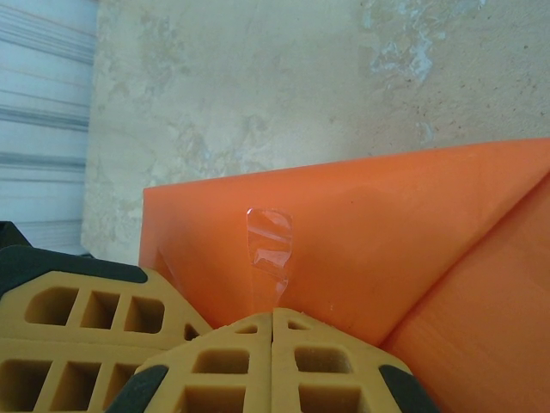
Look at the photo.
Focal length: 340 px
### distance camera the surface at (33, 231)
Roughly 58.5 centimeters.

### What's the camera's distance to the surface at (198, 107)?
Roughly 36.6 centimeters.

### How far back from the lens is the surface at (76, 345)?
Roughly 8.4 centimeters.

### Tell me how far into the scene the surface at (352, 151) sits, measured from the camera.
Roughly 24.5 centimeters.

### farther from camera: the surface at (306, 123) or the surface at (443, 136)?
The surface at (306, 123).

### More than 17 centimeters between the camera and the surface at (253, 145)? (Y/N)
Y.

